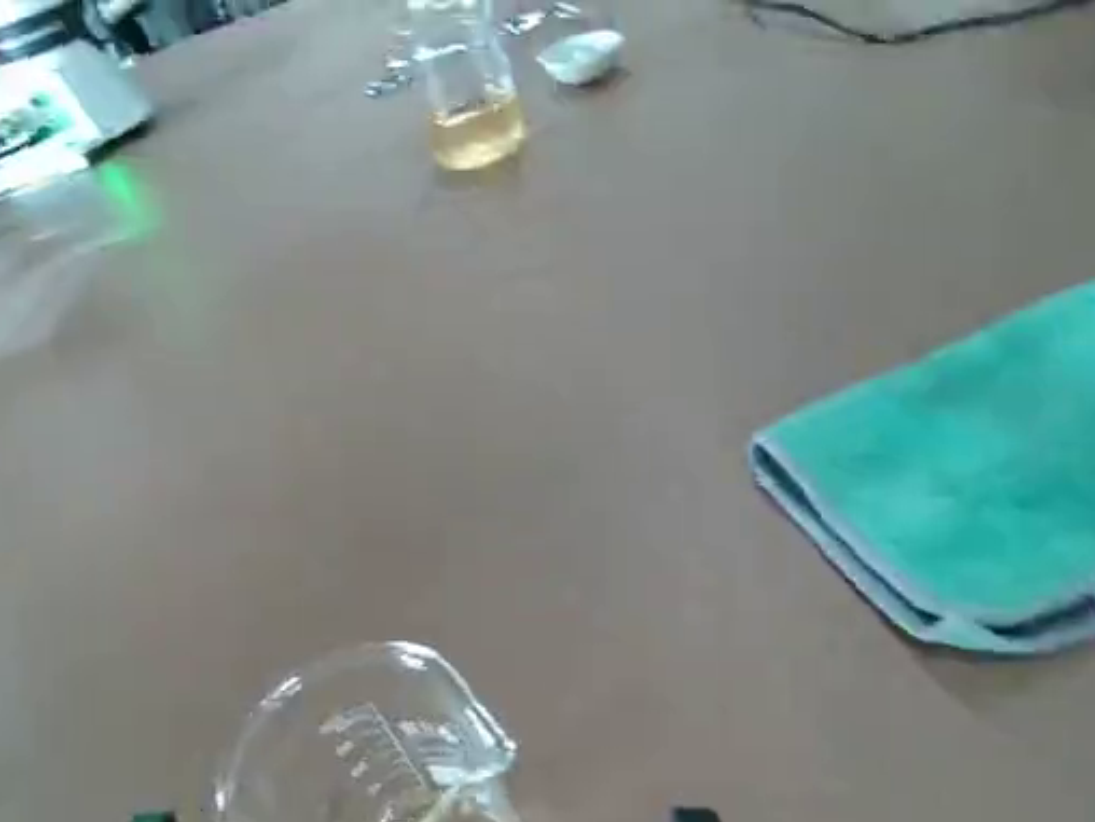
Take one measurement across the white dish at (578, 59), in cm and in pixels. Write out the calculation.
True size ≈ 6.5 cm
Opposite edges: (550, 74), (623, 37)
Size in pixels = √((623 − 550)² + (74 − 37)²) = 82 px
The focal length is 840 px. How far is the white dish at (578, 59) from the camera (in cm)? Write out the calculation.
Distance = focal length × true size ÷ size in pixels = 840 × 6.5 ÷ 82 = 66.6 cm
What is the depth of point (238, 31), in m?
1.435
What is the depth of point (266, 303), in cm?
54.6
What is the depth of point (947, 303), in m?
0.346
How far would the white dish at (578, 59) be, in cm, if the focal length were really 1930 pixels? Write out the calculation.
Distance = focal length × true size ÷ size in pixels = 1930 × 6.5 ÷ 82 = 153.0 cm
